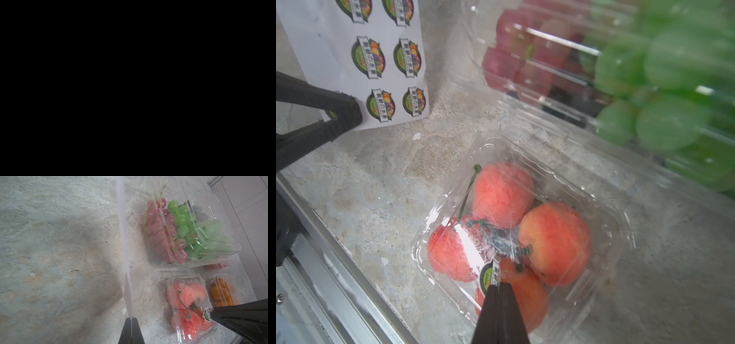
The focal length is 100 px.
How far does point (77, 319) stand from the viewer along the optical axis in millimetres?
103

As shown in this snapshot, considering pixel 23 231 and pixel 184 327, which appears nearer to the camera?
pixel 23 231

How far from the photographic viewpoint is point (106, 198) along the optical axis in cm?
18.0

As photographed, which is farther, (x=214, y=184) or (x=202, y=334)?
(x=214, y=184)

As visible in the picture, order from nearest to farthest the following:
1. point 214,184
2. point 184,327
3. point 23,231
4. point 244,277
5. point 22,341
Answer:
point 22,341
point 23,231
point 184,327
point 244,277
point 214,184

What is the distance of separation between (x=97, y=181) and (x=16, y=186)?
112mm

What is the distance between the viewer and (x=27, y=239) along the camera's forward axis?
0.342ft

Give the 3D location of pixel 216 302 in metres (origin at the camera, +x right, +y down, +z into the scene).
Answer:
(0.206, 0.101, 0.244)

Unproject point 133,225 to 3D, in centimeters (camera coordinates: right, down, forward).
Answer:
(-0.1, -6.2, 19.3)

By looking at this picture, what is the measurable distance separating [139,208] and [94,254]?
0.145 meters

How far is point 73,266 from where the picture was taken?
0.118 metres

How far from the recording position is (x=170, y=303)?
171 mm

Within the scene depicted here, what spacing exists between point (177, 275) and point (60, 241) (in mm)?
200

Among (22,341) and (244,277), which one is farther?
(244,277)

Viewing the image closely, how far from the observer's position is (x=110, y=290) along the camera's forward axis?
13.1cm

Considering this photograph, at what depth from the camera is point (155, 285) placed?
17.2 centimetres

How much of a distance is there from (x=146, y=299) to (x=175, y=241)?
97 mm

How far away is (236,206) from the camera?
0.576 metres

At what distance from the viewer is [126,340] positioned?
0.206 ft

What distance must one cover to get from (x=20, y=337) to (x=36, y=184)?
0.545 feet

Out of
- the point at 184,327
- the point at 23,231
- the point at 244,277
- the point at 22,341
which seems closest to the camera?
the point at 22,341

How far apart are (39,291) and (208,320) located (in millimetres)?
248

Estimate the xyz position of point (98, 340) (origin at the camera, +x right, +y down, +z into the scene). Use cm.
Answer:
(-4.1, 8.7, 10.6)
